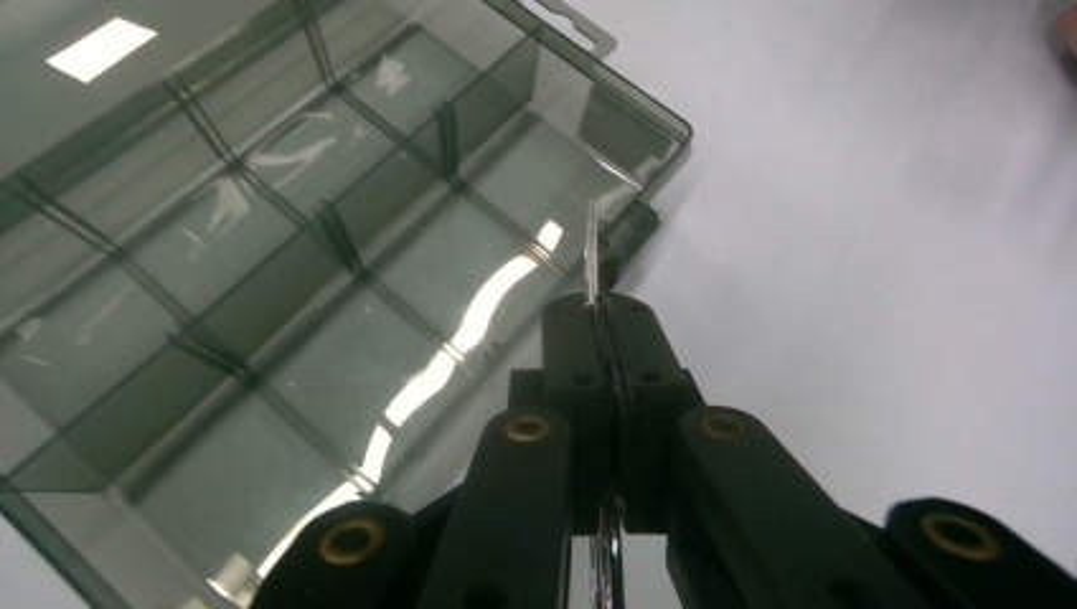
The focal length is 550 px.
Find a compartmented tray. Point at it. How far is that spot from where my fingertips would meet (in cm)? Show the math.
Where the fingertips would meet: pixel (585, 341), depth ~ 11.4 cm
Compartmented tray: pixel (293, 239), depth ~ 15.0 cm
Forward = object depth - fingertip depth = 15.0 - 11.4 = 3.6 cm
Right of the fingertips ~ -7.6 cm
Down from the fingertips ~ -2.5 cm
Straight-line distance = sqrt(forward**2 + right**2 + down**2) = sqrt(3.6**2 + (-7.6)**2 + (-2.5)**2) = 8.8 cm
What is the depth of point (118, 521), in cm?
15.7
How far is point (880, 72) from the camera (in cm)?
25.2
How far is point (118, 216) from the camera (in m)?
0.178
